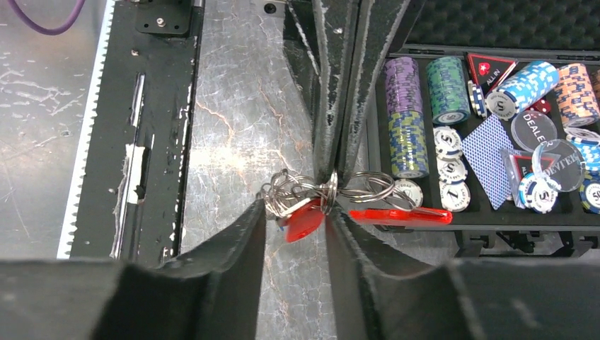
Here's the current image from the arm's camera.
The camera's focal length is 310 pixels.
(1) How far away from the viewer does pixel (x=129, y=268) sit (cm)?
Solution: 3.6
(2) What is the distance between the camera and pixel (x=589, y=156) (cm)?
Solution: 33.7
(3) Is the distance from the camera to pixel (x=585, y=184) greater than the distance to pixel (x=249, y=228)?
Solution: yes
(4) From pixel (x=218, y=67), how far is pixel (x=589, y=156) (cm)?
Solution: 45.1
(5) From where the camera stands, is pixel (x=382, y=112) or pixel (x=218, y=67) closer?
Solution: pixel (x=382, y=112)
(6) Say the depth of pixel (x=17, y=155). Give it in cm.
Solution: 36.3
